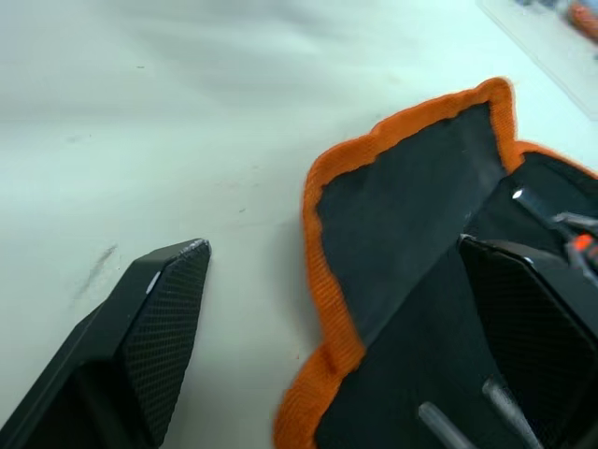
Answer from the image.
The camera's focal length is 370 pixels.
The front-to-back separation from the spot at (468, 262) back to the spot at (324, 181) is 25 millimetres.
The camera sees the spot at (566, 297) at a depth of 62 millimetres.
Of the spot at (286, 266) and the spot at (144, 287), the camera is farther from the spot at (286, 266).
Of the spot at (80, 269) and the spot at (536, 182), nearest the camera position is the spot at (80, 269).
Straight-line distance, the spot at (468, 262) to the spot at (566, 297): 29 millimetres.
